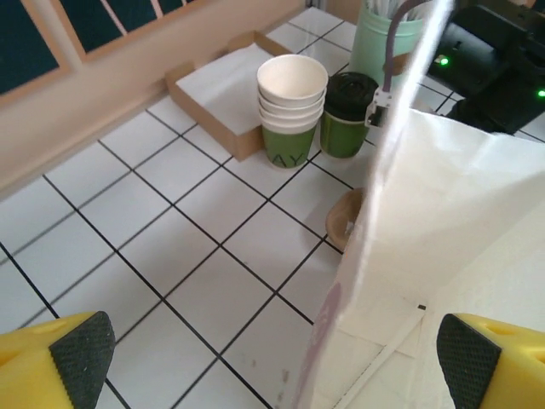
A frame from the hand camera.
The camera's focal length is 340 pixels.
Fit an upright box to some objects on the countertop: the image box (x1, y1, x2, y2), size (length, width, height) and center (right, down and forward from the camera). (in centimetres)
1. green paper cup: [262, 124, 316, 169]; [7.1, 2.1, 8.2]; [2.2, -7.4, 49.6] cm

